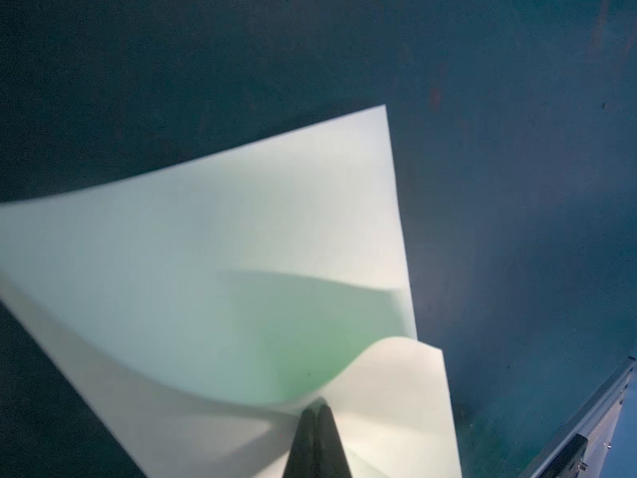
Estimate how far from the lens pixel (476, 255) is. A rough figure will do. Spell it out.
One hundred twenty-eight millimetres
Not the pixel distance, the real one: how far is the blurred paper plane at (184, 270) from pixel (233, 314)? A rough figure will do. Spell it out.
Seventeen millimetres
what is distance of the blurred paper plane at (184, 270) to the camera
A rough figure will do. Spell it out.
Sixty-four millimetres
